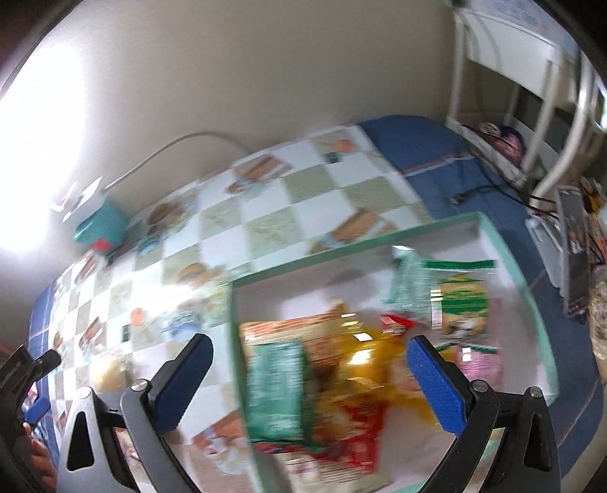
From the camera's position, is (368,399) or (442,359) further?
(368,399)

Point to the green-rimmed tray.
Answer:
(524,290)

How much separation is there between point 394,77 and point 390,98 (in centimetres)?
4.7

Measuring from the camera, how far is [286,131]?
1.180 ft

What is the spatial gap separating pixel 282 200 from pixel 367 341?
219mm

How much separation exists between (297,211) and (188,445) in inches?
12.22

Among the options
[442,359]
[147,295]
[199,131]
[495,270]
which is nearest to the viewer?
[442,359]

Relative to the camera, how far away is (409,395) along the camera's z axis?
12.9cm

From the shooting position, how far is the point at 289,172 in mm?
327

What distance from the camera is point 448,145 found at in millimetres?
317

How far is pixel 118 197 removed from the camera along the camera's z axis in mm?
322

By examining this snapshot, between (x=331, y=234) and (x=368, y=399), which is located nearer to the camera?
(x=368, y=399)

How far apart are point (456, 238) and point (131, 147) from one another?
0.494 m

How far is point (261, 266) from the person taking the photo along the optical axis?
0.259 metres

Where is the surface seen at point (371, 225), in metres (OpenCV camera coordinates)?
(0.073, -0.048, 0.259)

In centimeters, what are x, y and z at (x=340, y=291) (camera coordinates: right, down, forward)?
(3.3, 2.4, 22.8)

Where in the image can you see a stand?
[573,258]

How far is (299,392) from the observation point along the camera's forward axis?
131mm

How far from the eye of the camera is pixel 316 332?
177 mm
